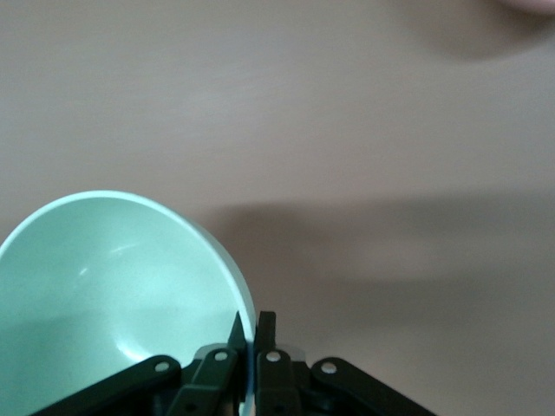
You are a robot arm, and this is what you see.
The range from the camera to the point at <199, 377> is 10.4 centimeters.
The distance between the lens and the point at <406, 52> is 23.4 centimeters.
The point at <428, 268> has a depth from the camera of 25.5 centimeters.
